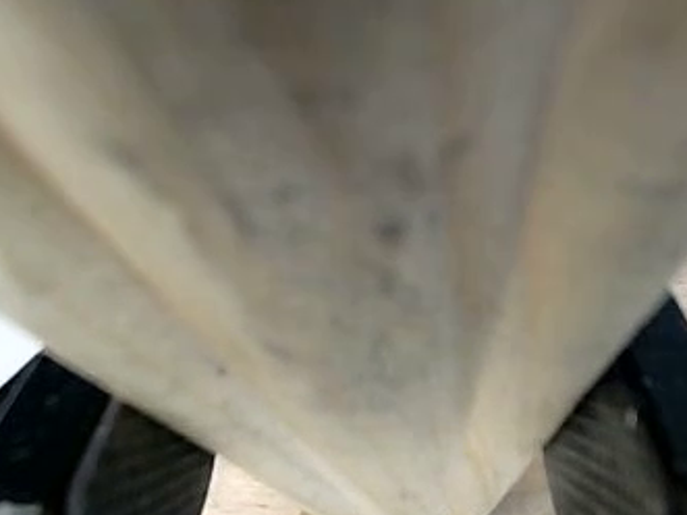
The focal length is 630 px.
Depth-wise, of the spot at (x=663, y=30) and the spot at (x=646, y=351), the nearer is the spot at (x=663, y=30).
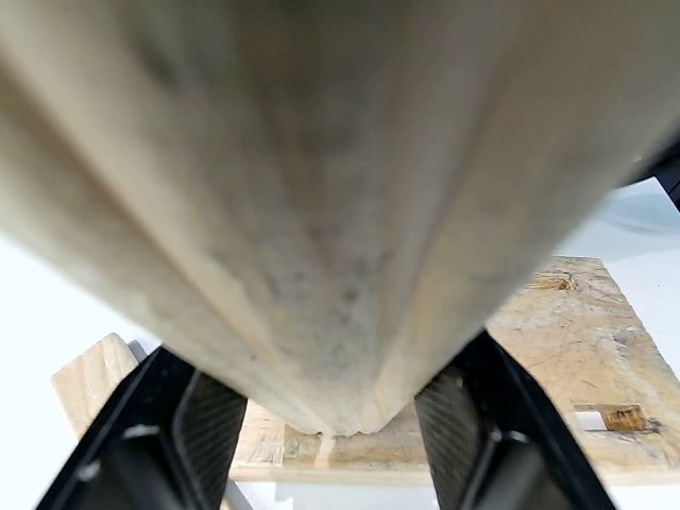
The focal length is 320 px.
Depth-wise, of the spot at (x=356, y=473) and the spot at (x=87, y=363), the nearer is the spot at (x=356, y=473).
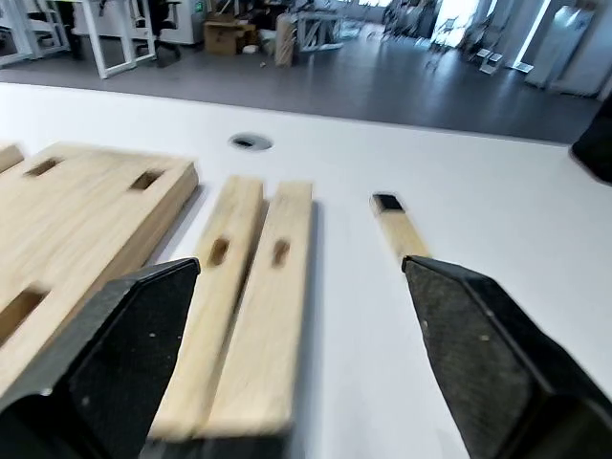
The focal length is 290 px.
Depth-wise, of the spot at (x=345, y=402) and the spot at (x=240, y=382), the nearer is the spot at (x=240, y=382).
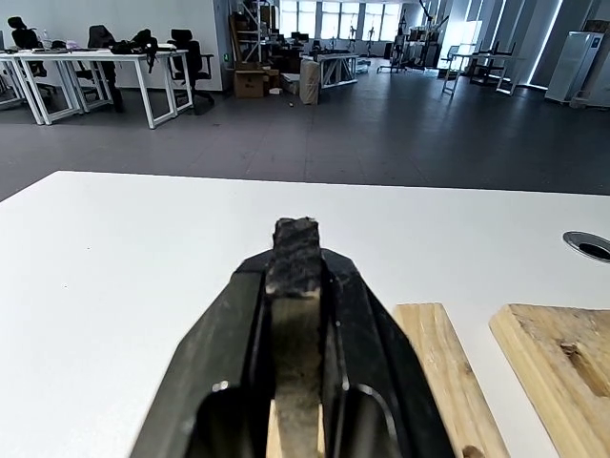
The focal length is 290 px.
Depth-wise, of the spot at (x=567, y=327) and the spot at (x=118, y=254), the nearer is the spot at (x=567, y=327).
